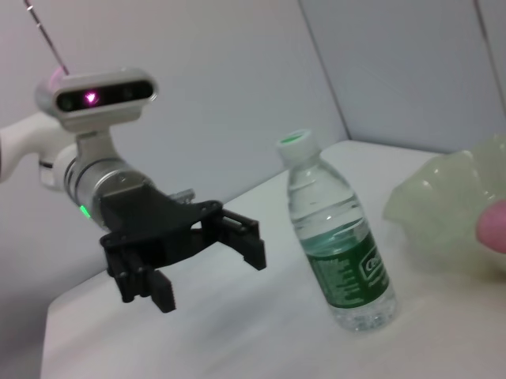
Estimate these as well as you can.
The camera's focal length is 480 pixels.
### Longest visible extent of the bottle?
182 millimeters.

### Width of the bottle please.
58 millimeters.

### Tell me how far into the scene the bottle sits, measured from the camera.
387 millimeters.

